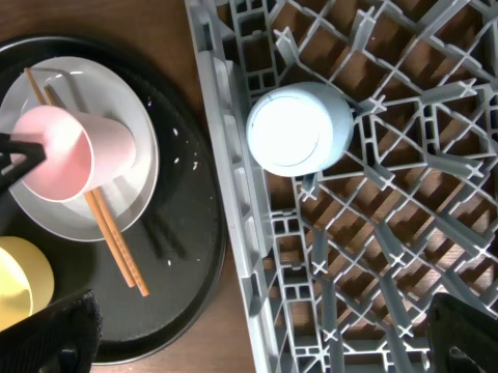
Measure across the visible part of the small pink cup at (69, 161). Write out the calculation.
True span ≈ 7.3 cm
Opposite edges: (61, 201), (80, 113)
Apparent span = √((80 − 61)² + (201 − 113)²) = 90 px
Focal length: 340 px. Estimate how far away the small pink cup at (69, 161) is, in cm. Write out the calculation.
Depth = focal length × true span / apparent span = 340 × 7.3 / 90 = 27.6 cm
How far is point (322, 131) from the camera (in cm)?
20.7
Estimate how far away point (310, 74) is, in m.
0.29
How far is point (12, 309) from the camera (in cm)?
40.0
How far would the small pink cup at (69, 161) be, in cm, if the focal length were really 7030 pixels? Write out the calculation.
Depth = focal length × true span / apparent span = 7030 × 7.3 / 90 = 570.2 cm
